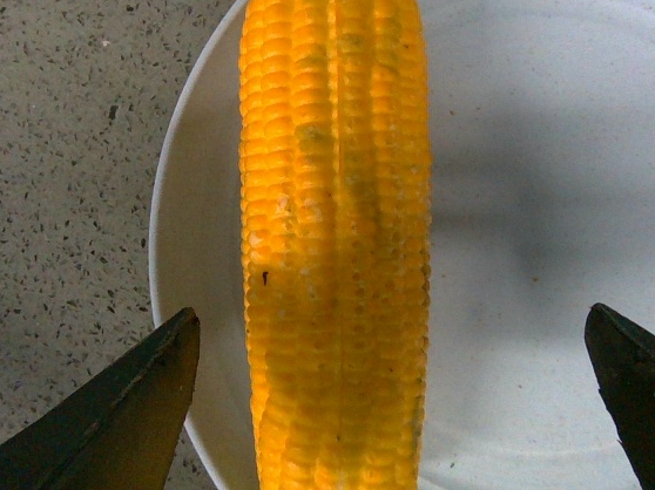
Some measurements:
What is the forward (approach-axis) distance from the jaw tips to the plate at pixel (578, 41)?
(A) 7.7 cm
(B) 16.8 cm
-> A
What is the forward (approach-axis) distance from the jaw tips to the corn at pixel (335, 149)?
(A) 2.3 cm
(B) 1.2 cm
-> A
How far does the plate sit to either side of the jaws?
(A) left by 6.2 cm
(B) right by 6.2 cm
-> B
Are you pointing at the corn closely enough that the miss is under 5 cm?
(A) Yes
(B) No
-> A
To aim at the plate, must I shift up or down in what my camera sees?
(A) up
(B) down
-> A
